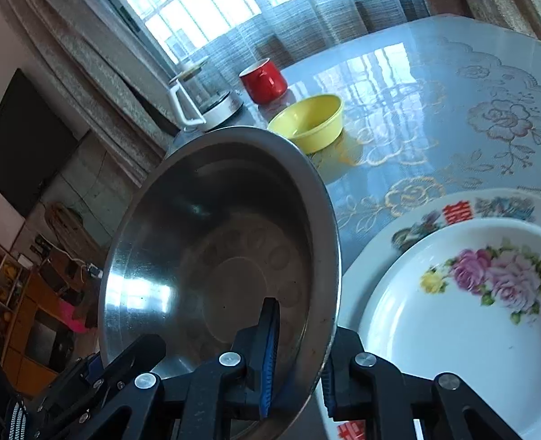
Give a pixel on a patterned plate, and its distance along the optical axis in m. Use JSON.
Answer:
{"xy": [460, 210], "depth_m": 0.154}

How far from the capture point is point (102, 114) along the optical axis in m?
1.01

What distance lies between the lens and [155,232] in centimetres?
18.7

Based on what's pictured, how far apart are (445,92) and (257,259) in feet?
1.16

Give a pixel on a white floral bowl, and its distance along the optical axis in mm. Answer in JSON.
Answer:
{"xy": [482, 314], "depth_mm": 124}

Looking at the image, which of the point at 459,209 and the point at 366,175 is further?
the point at 366,175

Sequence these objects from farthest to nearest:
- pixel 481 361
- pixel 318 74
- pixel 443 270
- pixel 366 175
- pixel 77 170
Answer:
pixel 77 170 → pixel 318 74 → pixel 366 175 → pixel 443 270 → pixel 481 361

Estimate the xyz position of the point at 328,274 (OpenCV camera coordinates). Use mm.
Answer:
(18, 17, 86)

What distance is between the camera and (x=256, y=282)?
16.2 cm

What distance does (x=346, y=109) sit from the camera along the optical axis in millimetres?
400

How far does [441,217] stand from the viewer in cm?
15.9

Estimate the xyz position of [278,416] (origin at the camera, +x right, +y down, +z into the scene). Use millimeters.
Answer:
(1, 67, 77)

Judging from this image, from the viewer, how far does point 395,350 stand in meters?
0.14

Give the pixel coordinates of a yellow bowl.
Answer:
(309,122)

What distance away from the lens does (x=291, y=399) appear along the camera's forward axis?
0.256 ft

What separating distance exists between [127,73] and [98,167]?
0.69 m

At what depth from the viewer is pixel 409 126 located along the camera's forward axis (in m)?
0.30

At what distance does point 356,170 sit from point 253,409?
273mm

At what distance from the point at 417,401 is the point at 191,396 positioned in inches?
2.50

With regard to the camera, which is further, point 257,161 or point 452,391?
point 257,161
